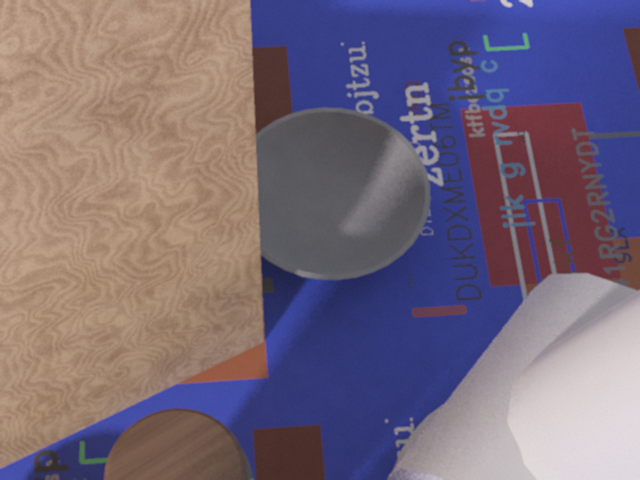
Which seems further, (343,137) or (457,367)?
(343,137)

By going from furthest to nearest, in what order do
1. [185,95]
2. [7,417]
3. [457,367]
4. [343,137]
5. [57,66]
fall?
[343,137] → [457,367] → [7,417] → [185,95] → [57,66]

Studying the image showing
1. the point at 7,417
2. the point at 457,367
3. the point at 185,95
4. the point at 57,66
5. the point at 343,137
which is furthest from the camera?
the point at 343,137

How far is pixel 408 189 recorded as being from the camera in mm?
707

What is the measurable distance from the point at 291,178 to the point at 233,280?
0.476ft

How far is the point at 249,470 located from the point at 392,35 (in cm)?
37.3

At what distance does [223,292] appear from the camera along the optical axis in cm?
59.9

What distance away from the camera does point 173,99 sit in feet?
1.456

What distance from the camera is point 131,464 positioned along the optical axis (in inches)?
19.02

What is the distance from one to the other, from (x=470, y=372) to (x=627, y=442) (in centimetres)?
14.4

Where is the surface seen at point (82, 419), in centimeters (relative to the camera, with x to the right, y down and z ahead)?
(-12.7, 9.6, 63.9)

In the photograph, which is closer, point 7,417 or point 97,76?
point 97,76

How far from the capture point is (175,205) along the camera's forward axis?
0.507m

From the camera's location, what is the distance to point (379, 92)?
76.3cm

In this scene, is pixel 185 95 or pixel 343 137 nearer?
pixel 185 95

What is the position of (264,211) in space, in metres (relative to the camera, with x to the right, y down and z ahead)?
(-0.033, -0.017, 0.708)

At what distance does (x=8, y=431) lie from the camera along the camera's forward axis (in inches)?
23.83

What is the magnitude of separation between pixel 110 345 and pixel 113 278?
0.210 feet

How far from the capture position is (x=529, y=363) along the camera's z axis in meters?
0.490

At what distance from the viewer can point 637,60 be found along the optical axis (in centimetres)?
78.0

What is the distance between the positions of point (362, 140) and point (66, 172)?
0.995ft

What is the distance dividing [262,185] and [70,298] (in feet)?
0.688

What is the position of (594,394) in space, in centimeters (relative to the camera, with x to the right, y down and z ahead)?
(9.2, 5.2, 40.1)
